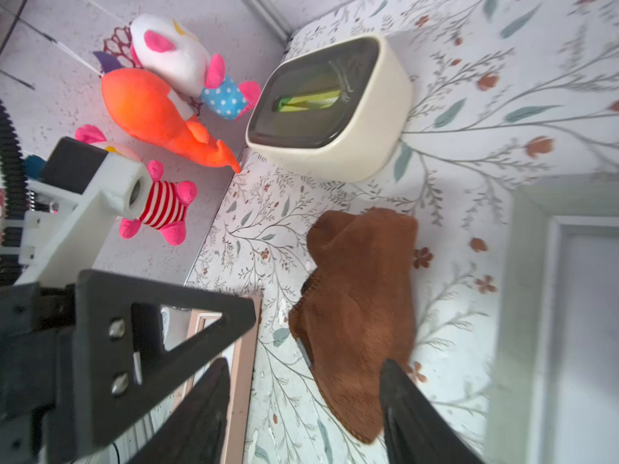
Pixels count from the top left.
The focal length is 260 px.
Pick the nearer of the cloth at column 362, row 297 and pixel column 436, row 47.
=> cloth at column 362, row 297
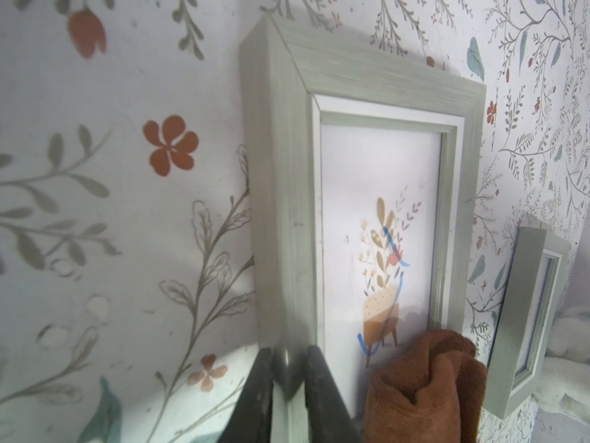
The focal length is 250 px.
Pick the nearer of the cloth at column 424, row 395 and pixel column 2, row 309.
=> pixel column 2, row 309
